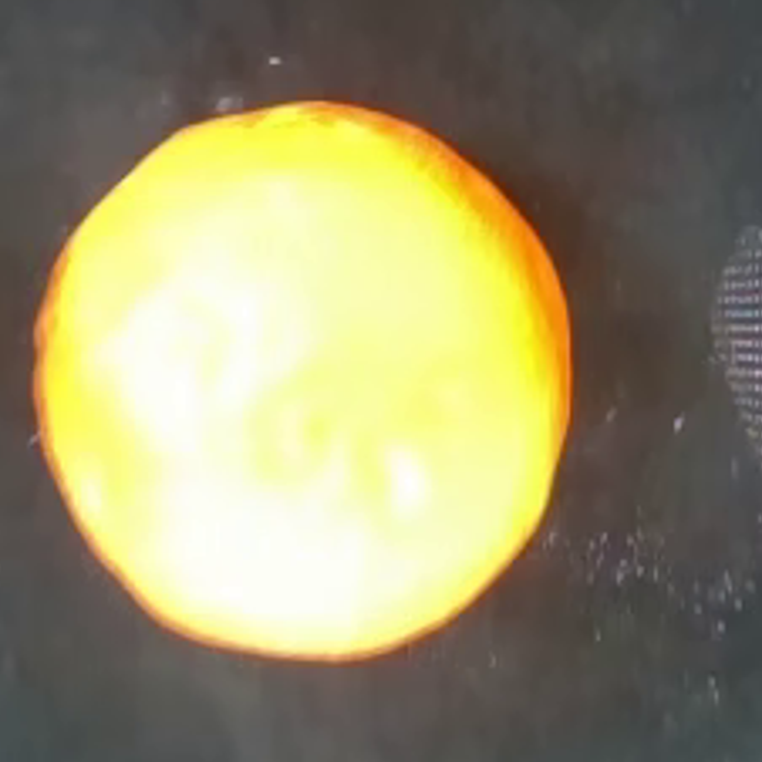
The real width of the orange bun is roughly 65 mm.
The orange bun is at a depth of 119 mm.
